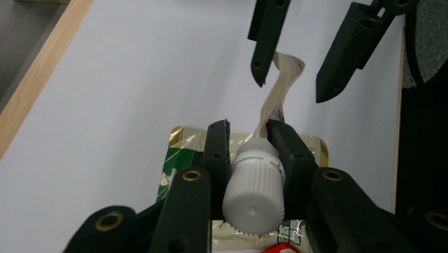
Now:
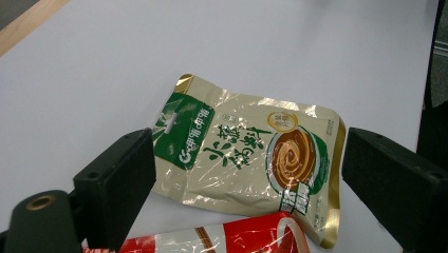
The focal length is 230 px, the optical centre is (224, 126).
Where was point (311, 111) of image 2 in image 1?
hidden
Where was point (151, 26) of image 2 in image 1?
[135, 77]
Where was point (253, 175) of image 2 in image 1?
hidden
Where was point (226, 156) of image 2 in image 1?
hidden
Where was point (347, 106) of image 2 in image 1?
[326, 128]
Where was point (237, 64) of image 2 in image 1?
[220, 103]
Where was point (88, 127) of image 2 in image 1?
[104, 190]
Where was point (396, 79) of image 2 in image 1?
[371, 89]
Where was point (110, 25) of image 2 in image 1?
[98, 84]
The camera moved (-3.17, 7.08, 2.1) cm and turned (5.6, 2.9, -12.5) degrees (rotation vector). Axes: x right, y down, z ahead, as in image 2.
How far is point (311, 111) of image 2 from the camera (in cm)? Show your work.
Same point in image 1: hidden, so can't triangulate
Depth ≈ 23.3 cm
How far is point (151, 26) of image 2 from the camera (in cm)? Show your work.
Same point in image 1: (135, 77)
Lens distortion: small
Without the rotation = (135, 77) rotated by (-5.6, -2.9, 12.5) degrees = (134, 80)
Disparity in y = 80 - 26 = 54 px
Pixels from centre = 80 - 126 = -46 px
Depth = (focal length × move down - pixels from centre × move ahead) / disparity = (230 × 7.08 - (-46) × 2.1) / 54 = (1628.4 - (-96.6)) / 54 = 1725 / 54 = 31.9 cm
